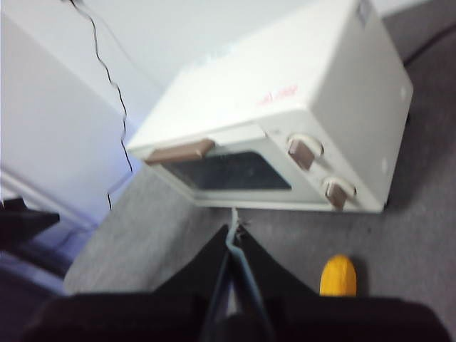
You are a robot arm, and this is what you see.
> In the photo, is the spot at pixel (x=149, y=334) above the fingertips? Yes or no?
no
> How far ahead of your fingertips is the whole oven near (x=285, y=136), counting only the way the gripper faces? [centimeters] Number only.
19.4
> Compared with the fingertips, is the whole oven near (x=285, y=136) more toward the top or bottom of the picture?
top
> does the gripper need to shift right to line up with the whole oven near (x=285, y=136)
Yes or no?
yes
